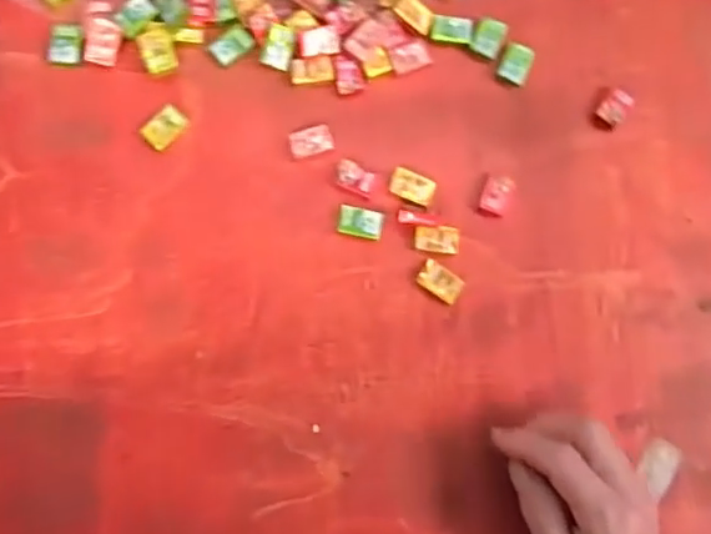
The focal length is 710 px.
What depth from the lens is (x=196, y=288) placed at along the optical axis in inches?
16.90

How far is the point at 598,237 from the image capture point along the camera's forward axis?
44.8 cm

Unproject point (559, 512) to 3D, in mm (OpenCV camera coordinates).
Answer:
(107, 129, 373)

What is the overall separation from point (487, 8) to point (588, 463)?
286mm

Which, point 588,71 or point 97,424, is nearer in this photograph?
point 97,424

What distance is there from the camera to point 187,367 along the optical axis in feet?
1.388

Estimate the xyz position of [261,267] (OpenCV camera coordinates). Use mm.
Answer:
(-57, 0, 432)

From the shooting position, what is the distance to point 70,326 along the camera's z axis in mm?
421

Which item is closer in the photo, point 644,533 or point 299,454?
point 644,533

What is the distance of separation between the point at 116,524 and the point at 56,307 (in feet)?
0.431

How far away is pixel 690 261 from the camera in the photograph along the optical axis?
17.73 inches

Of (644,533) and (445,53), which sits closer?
(644,533)

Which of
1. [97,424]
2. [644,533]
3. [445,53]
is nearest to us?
[644,533]

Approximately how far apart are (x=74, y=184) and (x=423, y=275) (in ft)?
0.720

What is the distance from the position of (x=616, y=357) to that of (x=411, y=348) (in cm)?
12.9

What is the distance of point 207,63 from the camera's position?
442 mm

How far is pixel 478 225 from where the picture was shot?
1.450 ft

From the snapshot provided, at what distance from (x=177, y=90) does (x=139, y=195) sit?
0.070 meters

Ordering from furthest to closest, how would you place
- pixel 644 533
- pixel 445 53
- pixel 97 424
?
1. pixel 445 53
2. pixel 97 424
3. pixel 644 533

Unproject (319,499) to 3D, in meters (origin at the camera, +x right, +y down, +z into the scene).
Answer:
(-0.021, 0.138, 0.420)

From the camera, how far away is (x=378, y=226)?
435mm

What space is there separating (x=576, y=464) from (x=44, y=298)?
12.44 inches

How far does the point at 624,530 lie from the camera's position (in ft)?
1.158
